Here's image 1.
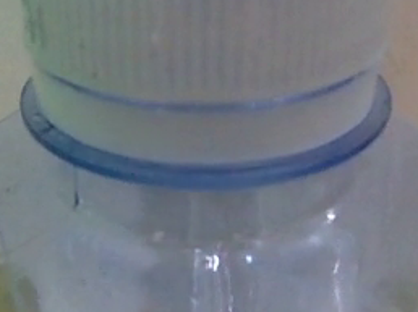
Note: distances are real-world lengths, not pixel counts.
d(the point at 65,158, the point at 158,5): 2.6 cm.
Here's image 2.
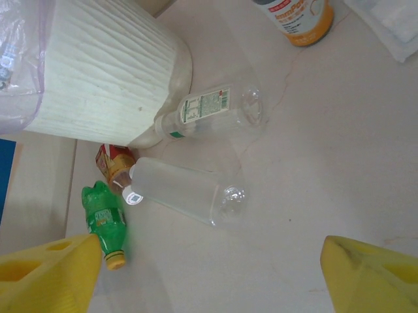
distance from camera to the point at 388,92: 22.3 cm.
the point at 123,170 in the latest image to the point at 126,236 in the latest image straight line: 12.5 cm.
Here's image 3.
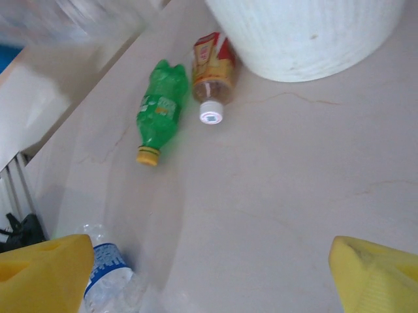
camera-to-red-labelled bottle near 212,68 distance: 34.0 cm.
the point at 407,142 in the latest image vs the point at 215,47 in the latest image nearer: The point at 407,142 in the latest image.
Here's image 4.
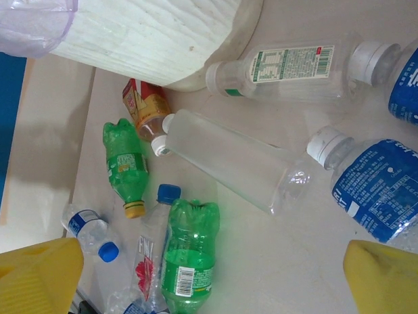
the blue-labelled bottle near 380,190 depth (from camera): 16.8 cm.
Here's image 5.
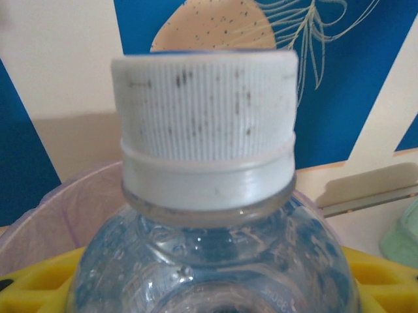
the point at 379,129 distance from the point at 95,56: 52.3 cm.
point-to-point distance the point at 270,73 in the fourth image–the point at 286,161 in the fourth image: 8.1 cm.
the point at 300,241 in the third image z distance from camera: 25.6 cm.
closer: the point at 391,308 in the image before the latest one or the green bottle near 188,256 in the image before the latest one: The point at 391,308 in the image before the latest one.
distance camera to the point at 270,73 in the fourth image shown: 23.9 cm.
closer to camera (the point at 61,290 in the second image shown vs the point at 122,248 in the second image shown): The point at 61,290 in the second image shown.
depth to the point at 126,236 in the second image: 45.8 cm.
